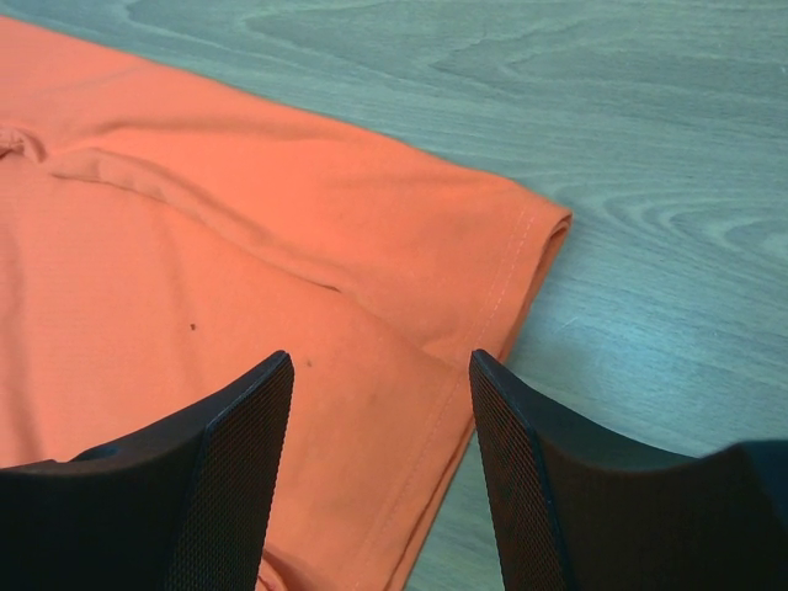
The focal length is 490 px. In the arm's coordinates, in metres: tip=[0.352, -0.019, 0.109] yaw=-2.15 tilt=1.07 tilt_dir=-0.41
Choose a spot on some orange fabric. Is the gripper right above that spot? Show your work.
Orange fabric: at (198, 227)
Where the gripper would land: (439, 369)
Gap right in the image: about -0.145 m
Gap up in the image: about 0.087 m
Image right, in the arm's axes = (cos(yaw), sin(yaw)) = (cos(-2.15), sin(-2.15)) = (-0.547, -0.837)
Image up, in the arm's axes = (-sin(yaw), cos(yaw)) = (0.837, -0.547)
Move = gap right * image right + gap up * image up = -0.145 * (-0.547, -0.837) + 0.087 * (0.837, -0.547) = (0.152, 0.074) m
Goal = tip + move = (0.352, -0.019) + (0.152, 0.074) = (0.504, 0.055) m
Distance to move = sqrt(0.152^2 + 0.074^2) = 0.169 m
Lined up (within 0.02 m)? 0.169 >= 0.02, so no
